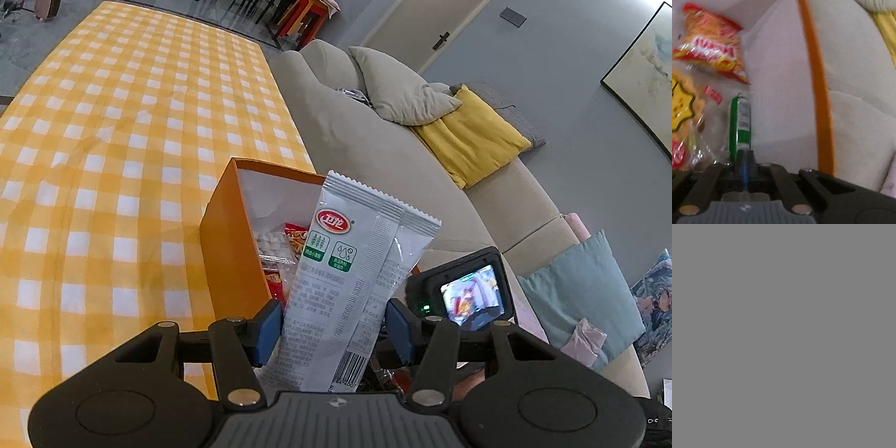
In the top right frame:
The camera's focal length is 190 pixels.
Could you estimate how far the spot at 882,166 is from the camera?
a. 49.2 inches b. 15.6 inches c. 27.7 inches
b
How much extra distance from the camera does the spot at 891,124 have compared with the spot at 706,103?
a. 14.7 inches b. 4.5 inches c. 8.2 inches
a
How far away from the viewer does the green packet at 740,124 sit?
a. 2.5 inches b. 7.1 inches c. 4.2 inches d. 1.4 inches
b
